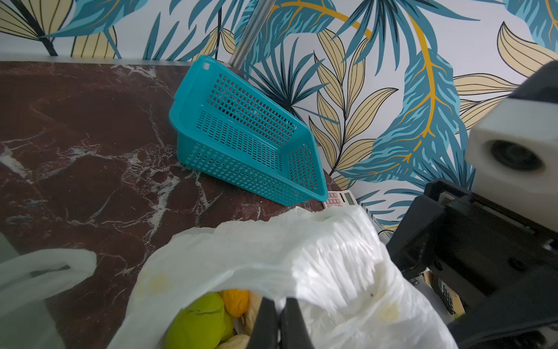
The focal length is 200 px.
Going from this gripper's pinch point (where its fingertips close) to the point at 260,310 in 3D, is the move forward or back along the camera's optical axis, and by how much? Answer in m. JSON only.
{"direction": "back", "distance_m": 0.022}

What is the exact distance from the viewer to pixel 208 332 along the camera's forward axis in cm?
21.5

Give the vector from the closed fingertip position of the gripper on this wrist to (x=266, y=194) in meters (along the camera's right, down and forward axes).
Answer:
(-0.029, -0.006, 0.354)

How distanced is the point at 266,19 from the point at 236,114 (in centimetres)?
39.9

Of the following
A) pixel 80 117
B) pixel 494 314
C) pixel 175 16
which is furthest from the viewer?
pixel 175 16

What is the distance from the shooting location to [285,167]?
0.59 metres

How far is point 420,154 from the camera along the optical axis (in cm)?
65.3

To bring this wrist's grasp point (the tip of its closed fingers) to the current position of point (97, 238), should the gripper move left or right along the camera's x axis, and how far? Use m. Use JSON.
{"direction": "left", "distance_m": 0.230}

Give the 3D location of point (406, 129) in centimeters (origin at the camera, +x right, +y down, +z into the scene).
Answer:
(42.0, -13.6, 64.0)

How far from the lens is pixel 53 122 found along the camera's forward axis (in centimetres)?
28.3

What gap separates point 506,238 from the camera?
116 millimetres

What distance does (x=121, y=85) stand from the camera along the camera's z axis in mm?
388

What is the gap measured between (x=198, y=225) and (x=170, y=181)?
0.09 m

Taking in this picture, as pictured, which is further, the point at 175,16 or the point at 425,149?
the point at 425,149

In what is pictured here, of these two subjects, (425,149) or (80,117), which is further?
(425,149)

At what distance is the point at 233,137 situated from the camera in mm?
516

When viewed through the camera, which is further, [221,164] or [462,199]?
[221,164]

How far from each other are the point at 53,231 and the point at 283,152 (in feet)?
1.64

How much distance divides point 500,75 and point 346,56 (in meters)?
0.40

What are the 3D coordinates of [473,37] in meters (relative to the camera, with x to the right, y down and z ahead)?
(0.500, -0.327, 0.500)

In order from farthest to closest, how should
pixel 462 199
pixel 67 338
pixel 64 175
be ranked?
pixel 64 175 > pixel 67 338 > pixel 462 199

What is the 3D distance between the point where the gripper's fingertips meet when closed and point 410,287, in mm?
70

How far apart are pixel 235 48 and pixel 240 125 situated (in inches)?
14.81

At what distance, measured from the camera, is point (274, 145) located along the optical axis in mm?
612

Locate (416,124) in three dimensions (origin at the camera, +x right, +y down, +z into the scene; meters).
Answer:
(0.442, -0.146, 0.623)

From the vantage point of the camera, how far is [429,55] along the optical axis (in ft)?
1.80

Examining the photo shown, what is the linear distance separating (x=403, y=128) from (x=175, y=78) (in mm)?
695
